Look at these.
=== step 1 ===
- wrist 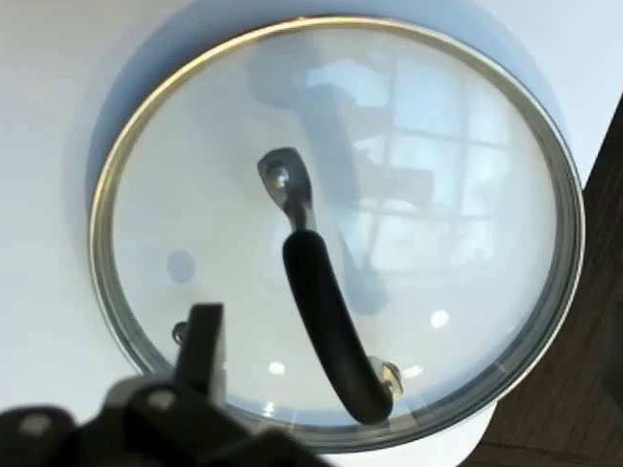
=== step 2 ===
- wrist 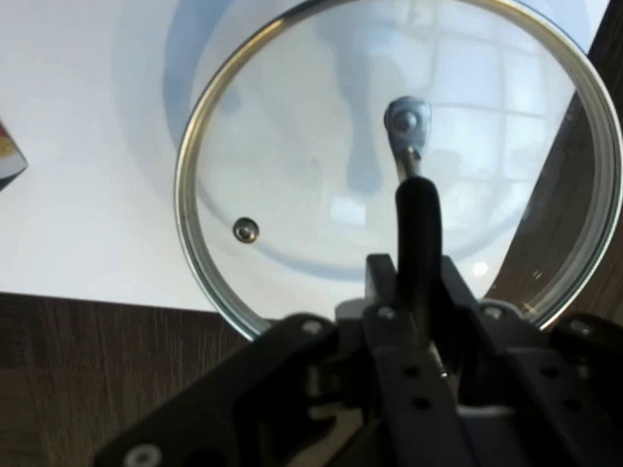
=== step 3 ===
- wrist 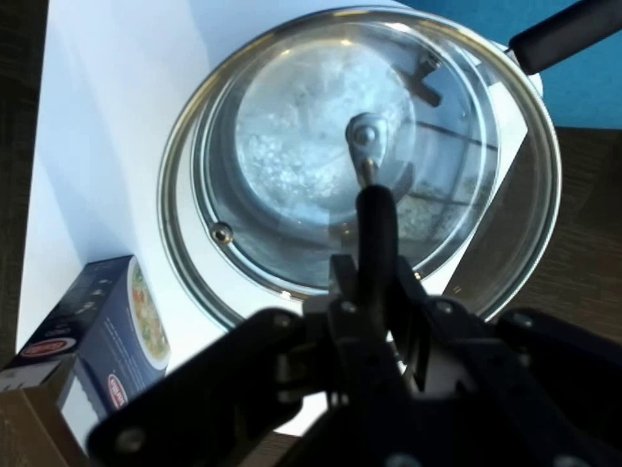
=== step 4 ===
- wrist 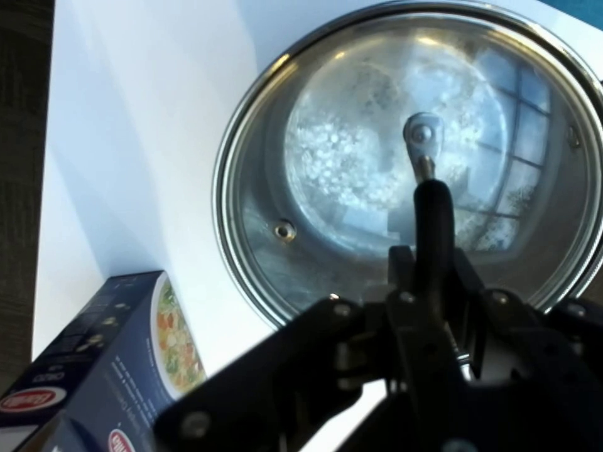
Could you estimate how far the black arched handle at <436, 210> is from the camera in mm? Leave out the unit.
157
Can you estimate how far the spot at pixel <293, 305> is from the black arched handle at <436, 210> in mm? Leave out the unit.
98
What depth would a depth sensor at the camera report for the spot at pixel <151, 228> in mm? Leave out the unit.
323
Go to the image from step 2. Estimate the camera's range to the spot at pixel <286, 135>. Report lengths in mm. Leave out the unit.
208
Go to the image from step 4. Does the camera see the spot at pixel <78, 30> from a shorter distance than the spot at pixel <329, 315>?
No.
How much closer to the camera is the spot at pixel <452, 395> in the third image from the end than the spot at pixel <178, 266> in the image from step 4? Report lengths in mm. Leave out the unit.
242
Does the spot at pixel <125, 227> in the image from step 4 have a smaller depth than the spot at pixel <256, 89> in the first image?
No.
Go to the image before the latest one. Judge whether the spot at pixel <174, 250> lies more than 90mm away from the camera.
Yes.
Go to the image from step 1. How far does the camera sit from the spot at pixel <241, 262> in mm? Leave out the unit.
237
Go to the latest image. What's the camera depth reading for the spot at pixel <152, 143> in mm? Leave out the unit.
295
